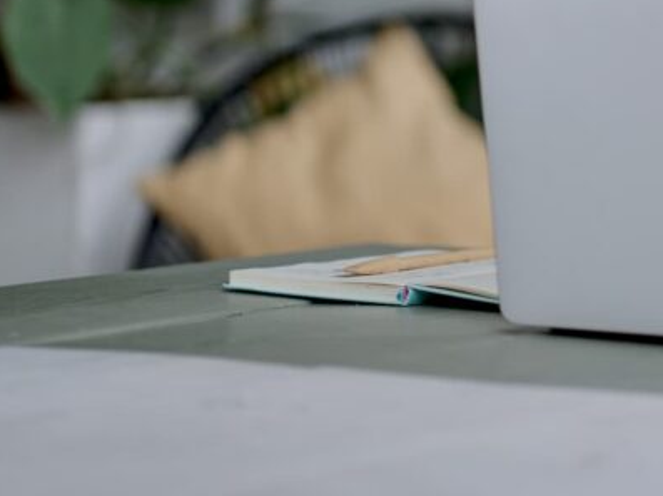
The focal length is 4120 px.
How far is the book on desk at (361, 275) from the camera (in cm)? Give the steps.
Edge pixels: (228, 278), (497, 278)
True size ≈ 19.0 cm
Size in pixels = 497 - 228 = 269 px
Distance = focal length * true size / size in pixels = 4120 * 19.0 / 269 = 291.0 cm
